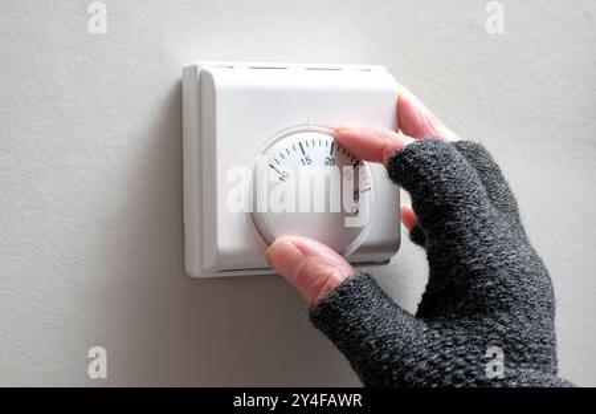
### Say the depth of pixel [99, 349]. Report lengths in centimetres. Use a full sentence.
Looking through the camera, pixel [99, 349] is about 48.4 centimetres away.

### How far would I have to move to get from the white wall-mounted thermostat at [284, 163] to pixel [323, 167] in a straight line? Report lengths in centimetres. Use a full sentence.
The real-world distance between the white wall-mounted thermostat at [284, 163] and pixel [323, 167] is approximately 1.6 centimetres.

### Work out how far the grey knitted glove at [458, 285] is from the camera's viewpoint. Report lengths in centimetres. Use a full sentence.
The grey knitted glove at [458, 285] has a depth from the camera of 46.3 centimetres.

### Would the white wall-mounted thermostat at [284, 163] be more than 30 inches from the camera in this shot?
no

